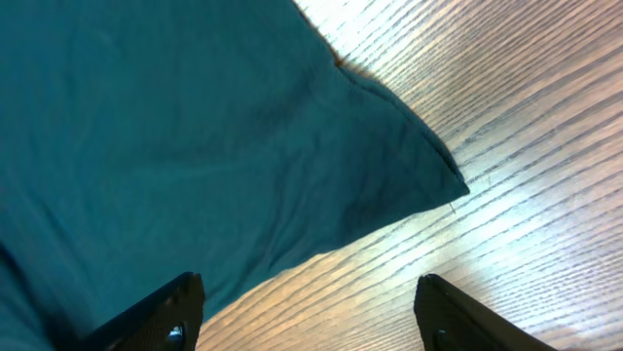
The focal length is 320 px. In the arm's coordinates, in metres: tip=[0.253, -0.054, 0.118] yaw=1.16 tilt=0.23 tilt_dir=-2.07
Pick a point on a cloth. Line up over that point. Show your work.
Cloth: at (208, 156)
Where the gripper would land: (353, 151)
Error right in the image ≈ -0.109 m
Error up in the image ≈ -0.014 m
Image right, in the arm's axes = (cos(yaw), sin(yaw)) = (cos(1.16), sin(1.16)) = (0.399, 0.917)
Image up, in the arm's axes = (-sin(yaw), cos(yaw)) = (-0.917, 0.399)
Move = error right * image right + error up * image up = -0.109 * (0.399, 0.917) + (-0.014) * (-0.917, 0.399) = (-0.031, -0.106) m
Goal = tip + move = (0.253, -0.054) + (-0.031, -0.106) = (0.222, -0.160) m
Length of the move = sqrt((-0.031)^2 + (-0.106)^2) = 0.110 m
Lined up before moving (within 0.02 m)? 0.110 >= 0.02, so no
